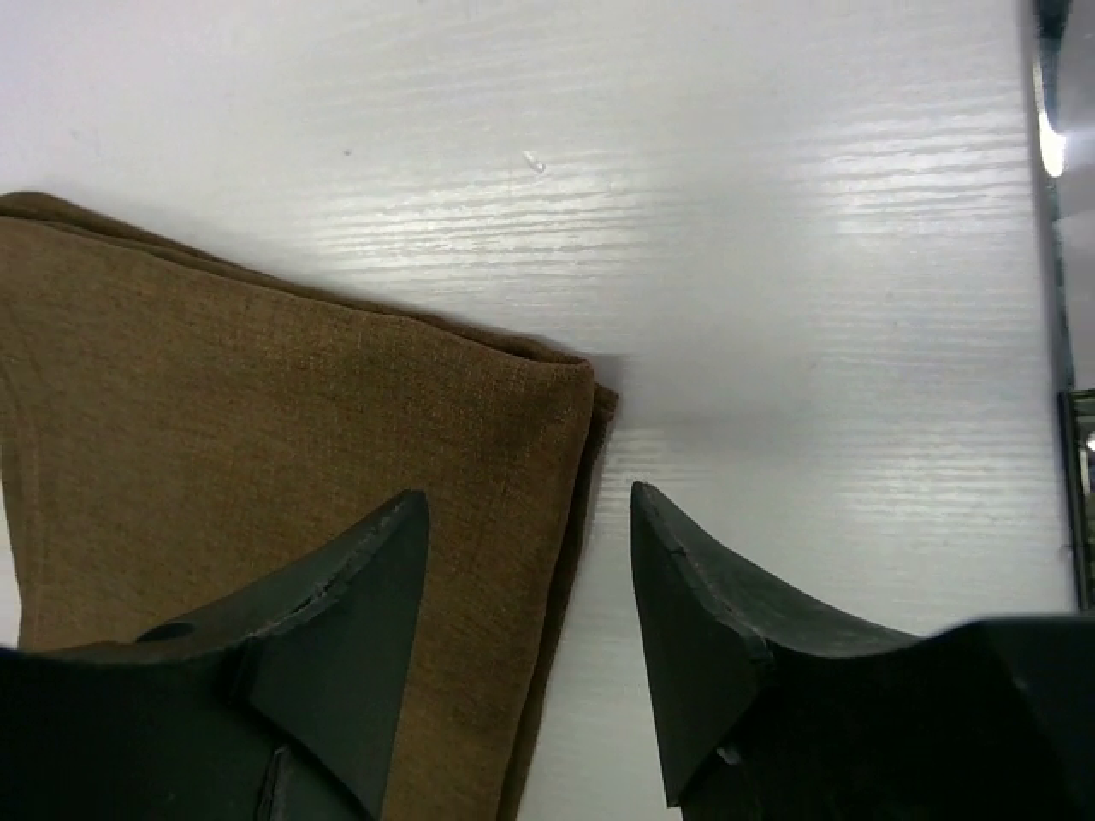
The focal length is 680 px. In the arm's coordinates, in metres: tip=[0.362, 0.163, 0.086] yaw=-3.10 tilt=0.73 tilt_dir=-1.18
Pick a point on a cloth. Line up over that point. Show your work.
Cloth: at (207, 414)
Spot straight below the gripper: (587, 445)
Offset right in the image ~ -0.141 m
Offset up in the image ~ 0.003 m
Image right, in the arm's axes = (cos(yaw), sin(yaw)) = (cos(-3.10), sin(-3.10)) = (-0.999, -0.042)
Image up, in the arm's axes = (-sin(yaw), cos(yaw)) = (0.042, -0.999)
Move = offset right * image right + offset up * image up = -0.141 * (-0.999, -0.042) + 0.003 * (0.042, -0.999) = (0.141, 0.003) m
Target = tip + move = (0.362, 0.163) + (0.141, 0.003) = (0.503, 0.166) m
Distance to move = sqrt(0.141**2 + 0.003**2) = 0.141 m
Lined up before moving (within 0.02 m)? 0.141 >= 0.02, so no
